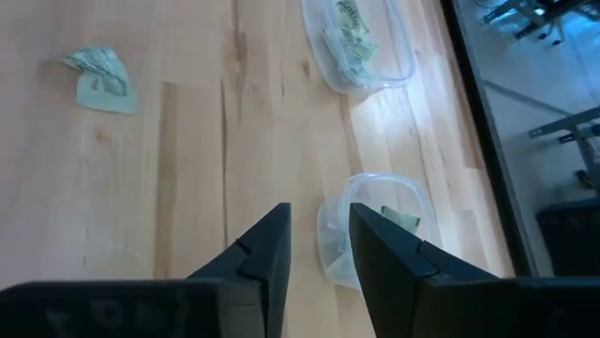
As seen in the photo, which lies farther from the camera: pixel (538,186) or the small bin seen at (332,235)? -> pixel (538,186)
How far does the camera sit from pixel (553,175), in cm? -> about 254.3 centimetres
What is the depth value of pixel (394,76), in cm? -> about 36.4 centimetres
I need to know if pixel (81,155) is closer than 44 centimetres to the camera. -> yes
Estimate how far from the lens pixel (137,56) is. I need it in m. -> about 0.214 metres
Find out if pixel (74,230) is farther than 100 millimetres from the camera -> yes
